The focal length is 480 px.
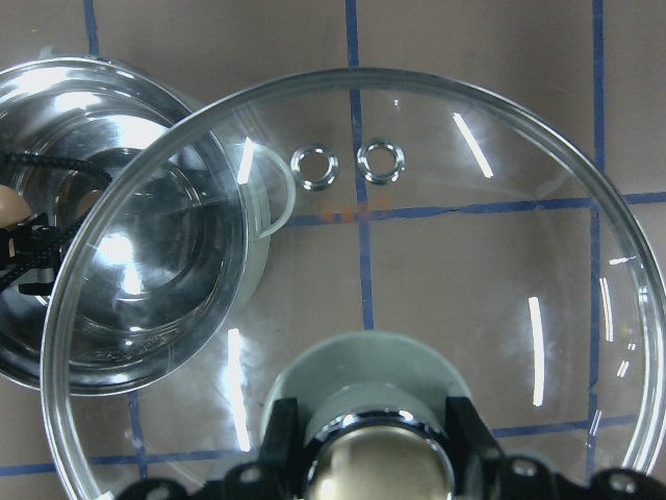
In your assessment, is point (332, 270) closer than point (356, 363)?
No

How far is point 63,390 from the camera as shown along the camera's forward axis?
0.187 m

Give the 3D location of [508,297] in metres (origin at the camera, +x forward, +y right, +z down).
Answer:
(0.489, 0.172, 0.051)

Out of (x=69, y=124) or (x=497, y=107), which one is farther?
(x=69, y=124)

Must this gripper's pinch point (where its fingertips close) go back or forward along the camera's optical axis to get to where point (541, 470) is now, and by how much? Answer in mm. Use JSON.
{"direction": "back", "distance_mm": 50}

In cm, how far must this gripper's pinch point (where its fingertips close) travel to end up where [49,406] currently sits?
12.6

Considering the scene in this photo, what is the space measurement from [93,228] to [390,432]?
0.133 m

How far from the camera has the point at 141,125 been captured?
0.408 meters

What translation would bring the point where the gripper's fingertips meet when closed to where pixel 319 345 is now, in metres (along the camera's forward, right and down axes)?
(0.003, -0.017, -0.027)

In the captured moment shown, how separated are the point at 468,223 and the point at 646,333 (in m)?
0.289

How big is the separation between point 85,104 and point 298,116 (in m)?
0.175

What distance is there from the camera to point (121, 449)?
0.495 meters

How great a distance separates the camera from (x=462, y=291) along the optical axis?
0.486m

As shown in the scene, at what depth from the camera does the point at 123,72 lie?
0.335 meters

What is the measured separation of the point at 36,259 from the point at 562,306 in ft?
1.513

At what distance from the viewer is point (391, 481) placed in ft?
0.408

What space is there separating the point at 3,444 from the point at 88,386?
22.2cm

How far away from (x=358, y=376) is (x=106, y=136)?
36.1cm

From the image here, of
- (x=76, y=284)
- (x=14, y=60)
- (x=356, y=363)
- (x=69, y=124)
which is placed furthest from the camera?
(x=14, y=60)

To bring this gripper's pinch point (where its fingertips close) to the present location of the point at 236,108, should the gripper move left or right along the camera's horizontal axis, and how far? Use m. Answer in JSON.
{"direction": "left", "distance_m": 0.051}

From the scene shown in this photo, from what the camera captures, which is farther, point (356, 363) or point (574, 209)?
point (574, 209)

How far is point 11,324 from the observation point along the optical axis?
39.6cm

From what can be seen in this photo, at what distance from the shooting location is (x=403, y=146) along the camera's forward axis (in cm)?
46.2

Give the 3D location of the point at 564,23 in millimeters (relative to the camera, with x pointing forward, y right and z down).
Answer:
(457, 215, -213)

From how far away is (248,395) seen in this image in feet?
1.611

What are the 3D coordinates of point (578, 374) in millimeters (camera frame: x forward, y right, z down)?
(501, 249, 133)

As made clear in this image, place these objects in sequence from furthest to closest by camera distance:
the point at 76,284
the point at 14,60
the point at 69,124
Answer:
the point at 14,60, the point at 69,124, the point at 76,284
